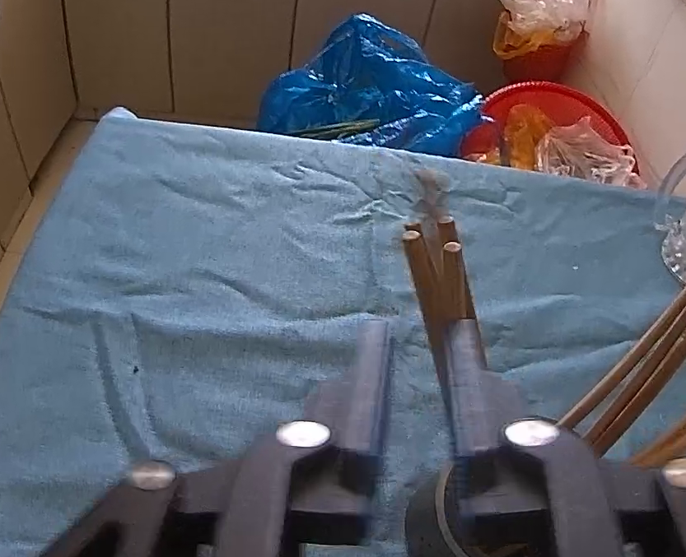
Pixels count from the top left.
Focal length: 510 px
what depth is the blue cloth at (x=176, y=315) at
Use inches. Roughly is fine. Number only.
14
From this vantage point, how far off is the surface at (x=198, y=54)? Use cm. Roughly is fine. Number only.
133
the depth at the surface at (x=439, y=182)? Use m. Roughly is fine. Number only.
0.47
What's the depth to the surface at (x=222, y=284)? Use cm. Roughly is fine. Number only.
37
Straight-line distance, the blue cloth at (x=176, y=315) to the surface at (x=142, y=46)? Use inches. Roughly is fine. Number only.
50
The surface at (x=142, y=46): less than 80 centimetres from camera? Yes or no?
no
